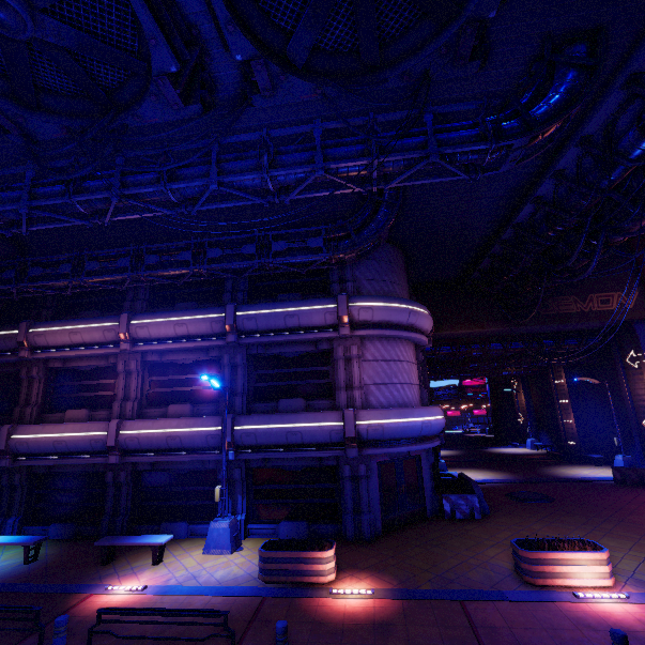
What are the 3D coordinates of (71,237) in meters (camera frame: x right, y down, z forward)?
(-11.23, -3.77, 15.32)

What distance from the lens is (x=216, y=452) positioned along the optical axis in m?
13.8

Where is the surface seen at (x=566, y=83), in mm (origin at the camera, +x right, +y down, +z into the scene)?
(5373, -5255, 7561)

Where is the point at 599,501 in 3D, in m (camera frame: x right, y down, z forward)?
(13.09, 8.44, 16.11)

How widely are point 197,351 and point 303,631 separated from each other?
1122 cm

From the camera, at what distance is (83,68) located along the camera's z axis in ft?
24.2

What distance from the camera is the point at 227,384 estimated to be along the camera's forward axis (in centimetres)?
1485

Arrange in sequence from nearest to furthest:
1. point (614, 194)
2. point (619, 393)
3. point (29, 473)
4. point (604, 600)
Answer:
point (604, 600) → point (614, 194) → point (29, 473) → point (619, 393)

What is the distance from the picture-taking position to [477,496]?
1513cm

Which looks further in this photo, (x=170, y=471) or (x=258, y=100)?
(x=170, y=471)

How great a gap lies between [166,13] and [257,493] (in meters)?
14.8

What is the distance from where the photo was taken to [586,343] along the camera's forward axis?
24.4 metres

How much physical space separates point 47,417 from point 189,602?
1190 centimetres

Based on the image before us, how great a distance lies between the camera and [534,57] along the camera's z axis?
822 centimetres

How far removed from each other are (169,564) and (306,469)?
5552mm

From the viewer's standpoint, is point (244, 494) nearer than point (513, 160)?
No

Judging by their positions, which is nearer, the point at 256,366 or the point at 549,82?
the point at 549,82

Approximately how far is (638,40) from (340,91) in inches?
280

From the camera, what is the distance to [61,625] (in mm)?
6514

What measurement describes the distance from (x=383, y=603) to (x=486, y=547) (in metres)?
5.09

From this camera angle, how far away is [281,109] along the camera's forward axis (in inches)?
367

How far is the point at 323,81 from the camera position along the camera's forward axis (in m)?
7.41

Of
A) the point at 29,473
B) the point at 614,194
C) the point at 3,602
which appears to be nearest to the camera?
the point at 3,602
